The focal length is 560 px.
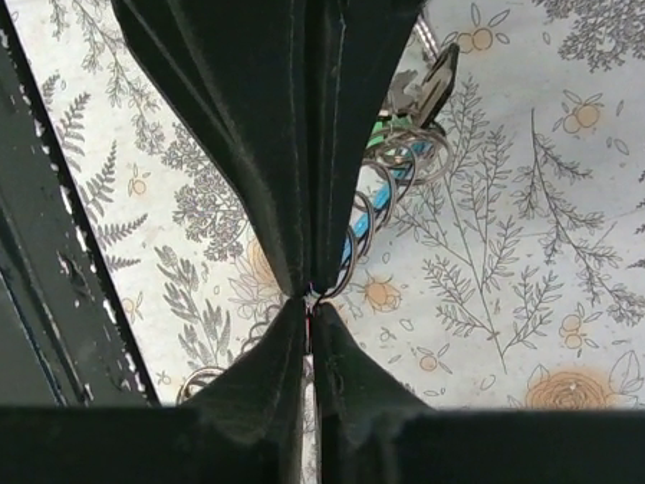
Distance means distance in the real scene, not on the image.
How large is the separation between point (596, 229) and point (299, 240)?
0.681 ft

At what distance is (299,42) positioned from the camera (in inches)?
3.56

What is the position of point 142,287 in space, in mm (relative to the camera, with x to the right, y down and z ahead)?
(-105, 27, 327)

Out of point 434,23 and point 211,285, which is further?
point 211,285

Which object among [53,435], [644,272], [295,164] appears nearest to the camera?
[53,435]

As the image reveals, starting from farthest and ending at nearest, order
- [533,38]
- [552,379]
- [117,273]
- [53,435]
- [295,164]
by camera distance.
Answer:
[117,273]
[552,379]
[533,38]
[295,164]
[53,435]

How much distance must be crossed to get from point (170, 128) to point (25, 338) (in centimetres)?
16.7

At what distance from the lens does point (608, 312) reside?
11.29 inches

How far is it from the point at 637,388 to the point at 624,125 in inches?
5.41

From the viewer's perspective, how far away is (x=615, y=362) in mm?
293

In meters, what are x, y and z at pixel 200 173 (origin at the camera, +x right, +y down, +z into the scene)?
(-0.066, -0.037, 0.302)

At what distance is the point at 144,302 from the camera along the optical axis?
330 millimetres

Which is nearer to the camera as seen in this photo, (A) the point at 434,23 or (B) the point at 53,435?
(B) the point at 53,435

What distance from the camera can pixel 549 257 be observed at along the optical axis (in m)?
0.284

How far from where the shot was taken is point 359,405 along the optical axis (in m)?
0.080

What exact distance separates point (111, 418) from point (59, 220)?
322 millimetres

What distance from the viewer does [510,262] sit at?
0.945 ft

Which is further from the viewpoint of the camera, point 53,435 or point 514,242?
point 514,242

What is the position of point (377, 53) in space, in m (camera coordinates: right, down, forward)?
(0.009, -0.032, 0.096)

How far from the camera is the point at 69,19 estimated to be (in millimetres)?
290

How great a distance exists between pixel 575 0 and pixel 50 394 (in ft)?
1.206

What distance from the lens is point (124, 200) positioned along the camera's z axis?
31.4cm

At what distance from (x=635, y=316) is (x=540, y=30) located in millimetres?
149
